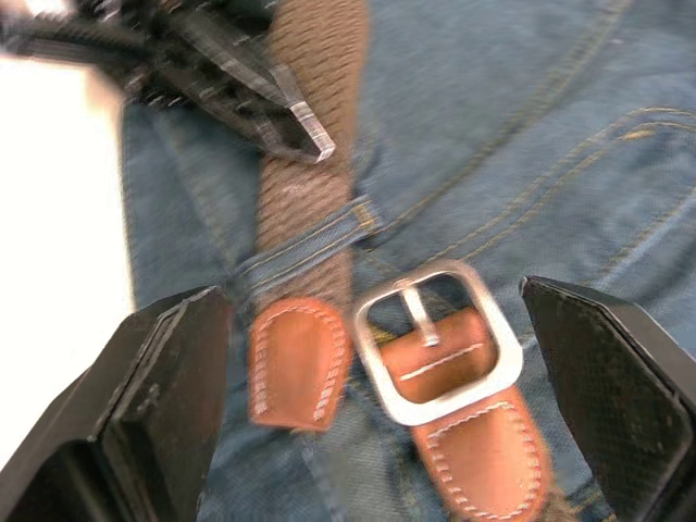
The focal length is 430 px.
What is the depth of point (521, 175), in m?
0.17
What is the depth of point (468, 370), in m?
0.13
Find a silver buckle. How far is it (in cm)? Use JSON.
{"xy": [411, 413], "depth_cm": 12.1}
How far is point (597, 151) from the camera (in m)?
0.18
